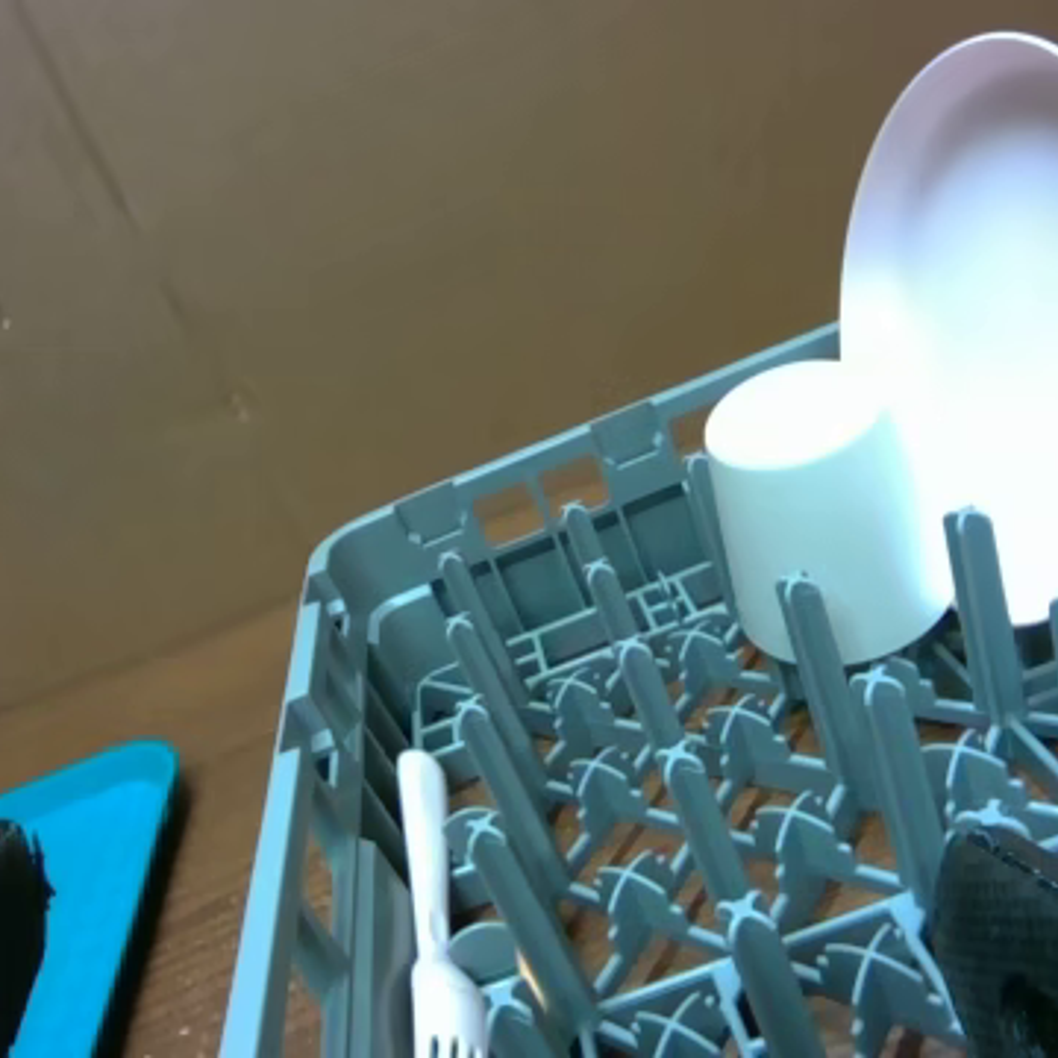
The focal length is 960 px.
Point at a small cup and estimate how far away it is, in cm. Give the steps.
Pixel: (827, 512)
Edge pixels: (803, 362), (854, 660)
Apparent span = √((854 − 803)² + (660 − 362)²) = 302 px
Physical span ≈ 10.1 cm
Distance from the camera = focal length × physical span ÷ apparent span = 960 × 10.1 ÷ 302 = 32.1 cm
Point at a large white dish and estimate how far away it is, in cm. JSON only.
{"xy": [1030, 254], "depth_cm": 30.1}
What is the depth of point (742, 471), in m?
0.30
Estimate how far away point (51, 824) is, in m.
0.51
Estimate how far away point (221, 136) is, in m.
0.52
